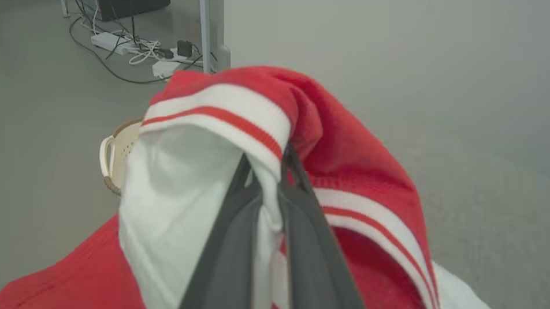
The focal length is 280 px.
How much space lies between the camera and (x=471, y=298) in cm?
16.3

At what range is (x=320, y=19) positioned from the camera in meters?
0.609

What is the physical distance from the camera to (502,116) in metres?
0.500

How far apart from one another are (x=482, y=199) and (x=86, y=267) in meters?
0.298

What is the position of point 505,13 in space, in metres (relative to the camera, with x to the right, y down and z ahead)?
(0.371, -0.226, 0.422)

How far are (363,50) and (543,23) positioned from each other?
0.294 meters

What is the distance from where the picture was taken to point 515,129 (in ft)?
1.641

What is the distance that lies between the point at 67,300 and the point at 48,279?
0.023 metres

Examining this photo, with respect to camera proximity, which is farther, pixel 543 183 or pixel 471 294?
pixel 543 183

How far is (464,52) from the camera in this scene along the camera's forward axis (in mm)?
485

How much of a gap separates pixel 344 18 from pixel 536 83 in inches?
14.21

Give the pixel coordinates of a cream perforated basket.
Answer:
[119,153]

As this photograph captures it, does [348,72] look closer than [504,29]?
No

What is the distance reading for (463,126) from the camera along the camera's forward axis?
0.550 metres

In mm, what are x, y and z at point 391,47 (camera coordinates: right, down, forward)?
(236, -215, 552)

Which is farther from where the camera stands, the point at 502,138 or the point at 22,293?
the point at 502,138

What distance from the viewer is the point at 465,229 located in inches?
8.40

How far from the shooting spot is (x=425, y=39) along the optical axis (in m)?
0.510
